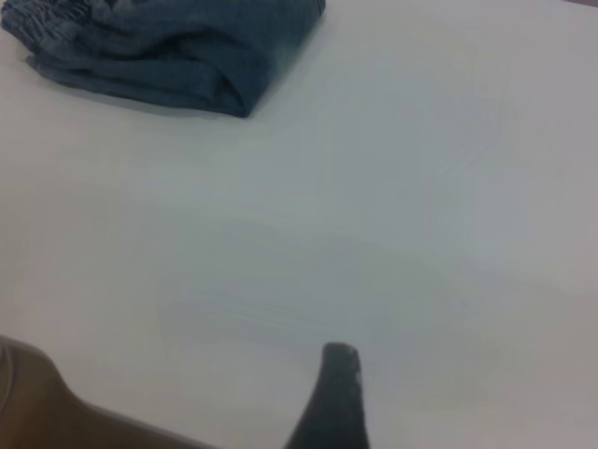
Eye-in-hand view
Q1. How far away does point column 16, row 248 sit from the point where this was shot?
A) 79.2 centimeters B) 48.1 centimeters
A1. B

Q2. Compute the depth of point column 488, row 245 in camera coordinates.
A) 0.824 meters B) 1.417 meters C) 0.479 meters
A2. C

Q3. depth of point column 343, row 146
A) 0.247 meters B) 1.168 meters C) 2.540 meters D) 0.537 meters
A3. D

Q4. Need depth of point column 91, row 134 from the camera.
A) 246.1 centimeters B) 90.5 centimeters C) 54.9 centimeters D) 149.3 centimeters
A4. C

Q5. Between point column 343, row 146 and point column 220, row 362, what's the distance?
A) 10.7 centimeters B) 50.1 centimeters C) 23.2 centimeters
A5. C

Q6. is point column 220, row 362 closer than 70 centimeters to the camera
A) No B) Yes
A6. B

